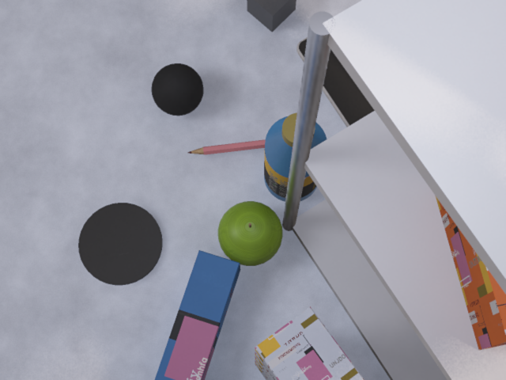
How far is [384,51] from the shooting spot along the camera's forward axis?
42.9 cm

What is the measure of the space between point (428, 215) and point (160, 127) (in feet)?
1.228

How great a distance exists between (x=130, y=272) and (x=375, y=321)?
26.0 centimetres

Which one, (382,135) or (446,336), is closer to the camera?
(446,336)

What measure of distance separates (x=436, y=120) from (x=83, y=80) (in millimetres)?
588

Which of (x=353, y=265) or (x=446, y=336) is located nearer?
(x=446, y=336)

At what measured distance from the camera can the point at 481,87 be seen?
42.3 centimetres

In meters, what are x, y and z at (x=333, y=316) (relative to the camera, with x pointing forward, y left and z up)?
(0.852, -0.084, -0.131)

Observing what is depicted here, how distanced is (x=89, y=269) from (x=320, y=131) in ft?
0.937

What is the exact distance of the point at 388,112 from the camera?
1.377 feet

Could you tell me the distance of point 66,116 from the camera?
0.913 metres

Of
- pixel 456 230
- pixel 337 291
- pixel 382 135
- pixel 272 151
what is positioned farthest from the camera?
pixel 337 291

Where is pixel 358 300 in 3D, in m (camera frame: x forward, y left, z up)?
(0.843, -0.109, -0.114)

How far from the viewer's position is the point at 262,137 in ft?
2.971

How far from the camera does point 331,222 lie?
0.865 m

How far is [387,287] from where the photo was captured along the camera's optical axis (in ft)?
2.063

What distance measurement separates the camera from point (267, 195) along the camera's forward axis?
34.93 inches
